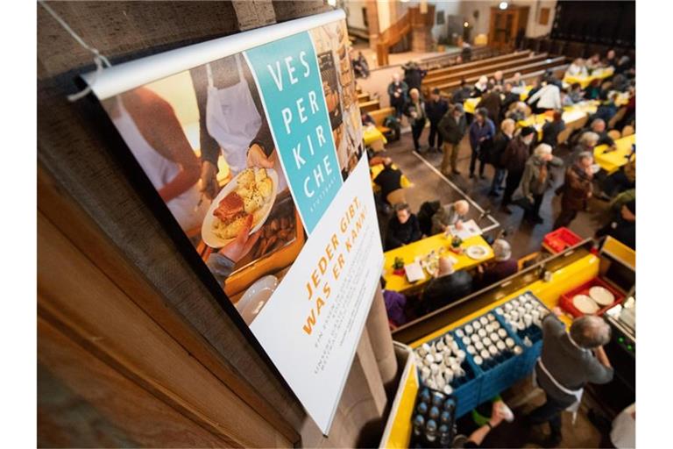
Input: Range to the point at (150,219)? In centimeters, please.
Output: About 129 centimetres.
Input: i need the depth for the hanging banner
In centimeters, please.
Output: About 149 centimetres.
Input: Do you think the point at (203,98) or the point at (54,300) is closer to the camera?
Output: The point at (54,300).
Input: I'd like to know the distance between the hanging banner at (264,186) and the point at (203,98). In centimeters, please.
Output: About 38 centimetres.
